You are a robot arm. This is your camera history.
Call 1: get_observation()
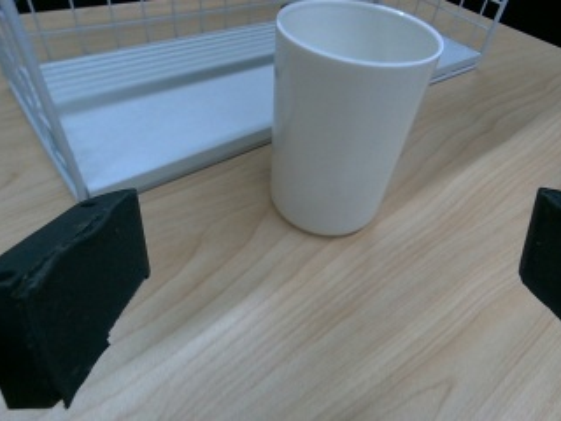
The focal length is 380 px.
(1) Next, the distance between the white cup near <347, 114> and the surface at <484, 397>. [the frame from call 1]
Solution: 5.3 inches
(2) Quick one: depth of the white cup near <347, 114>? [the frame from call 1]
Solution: 6.0 inches
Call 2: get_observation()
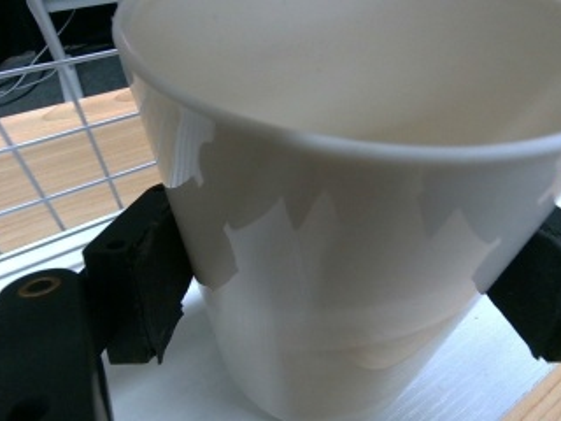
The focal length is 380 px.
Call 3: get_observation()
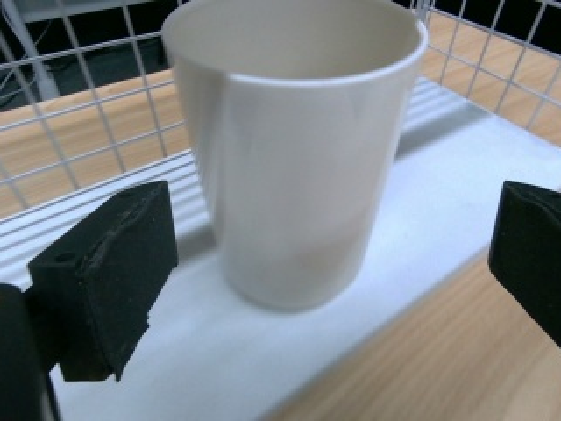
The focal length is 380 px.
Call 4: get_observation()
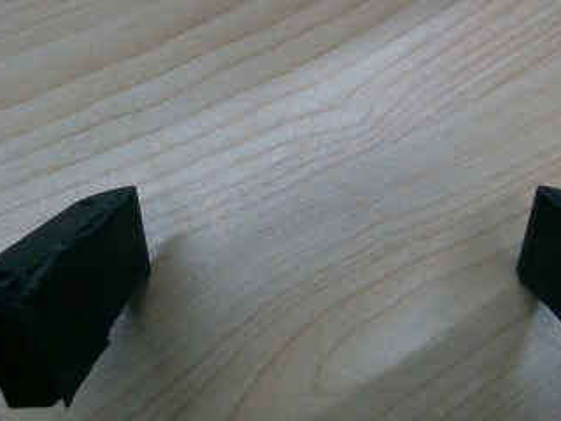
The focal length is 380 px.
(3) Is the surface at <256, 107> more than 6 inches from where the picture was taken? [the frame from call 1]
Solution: Yes
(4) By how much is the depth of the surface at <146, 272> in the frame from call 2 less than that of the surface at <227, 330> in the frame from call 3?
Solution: 3.2 inches
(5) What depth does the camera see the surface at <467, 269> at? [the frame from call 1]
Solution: 8.1 inches
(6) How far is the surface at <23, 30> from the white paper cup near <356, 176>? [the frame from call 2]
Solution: 81.9 inches
